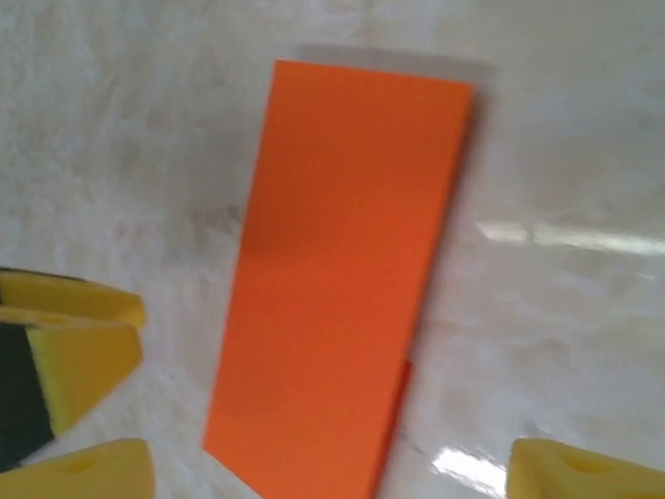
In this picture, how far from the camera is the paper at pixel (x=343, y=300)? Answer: 21.2 cm
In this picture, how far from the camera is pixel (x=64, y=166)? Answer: 42.4 cm
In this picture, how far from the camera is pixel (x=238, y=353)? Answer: 25.6 cm
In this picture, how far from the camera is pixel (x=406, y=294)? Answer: 19.2 cm
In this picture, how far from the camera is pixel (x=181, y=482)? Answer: 31.4 cm
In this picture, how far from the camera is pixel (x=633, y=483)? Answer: 7.1 cm
